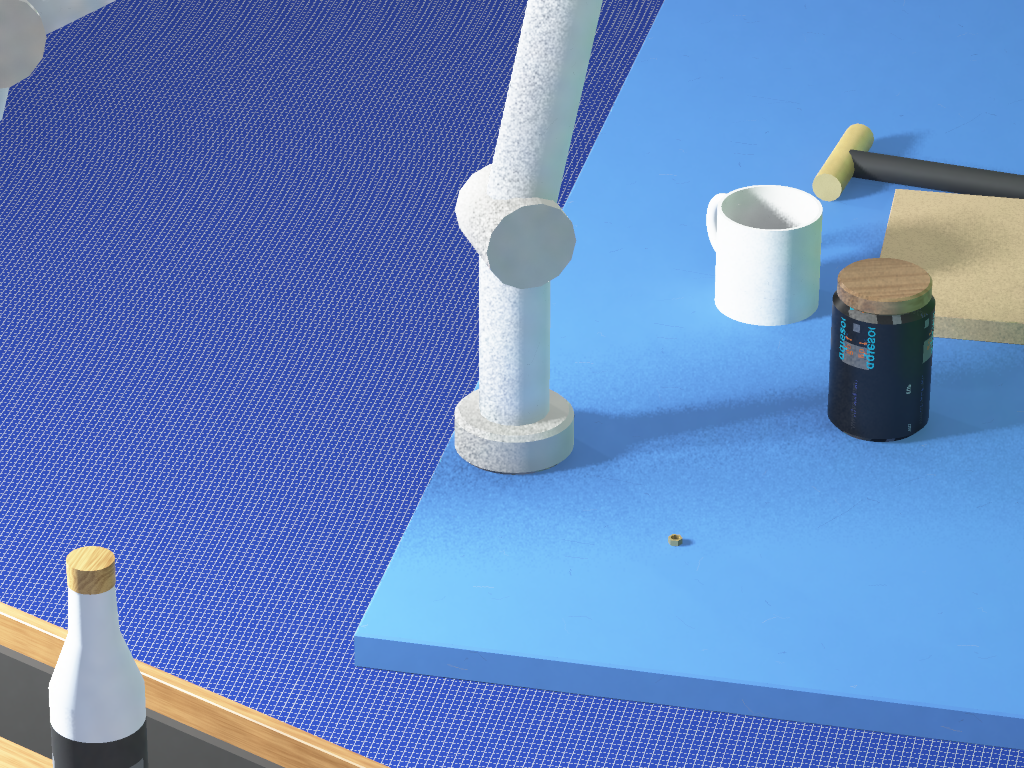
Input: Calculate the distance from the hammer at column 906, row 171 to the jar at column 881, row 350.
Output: 0.47 metres
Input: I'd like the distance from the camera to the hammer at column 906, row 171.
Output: 3.81 metres
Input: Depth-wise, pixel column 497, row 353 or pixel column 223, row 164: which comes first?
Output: pixel column 497, row 353
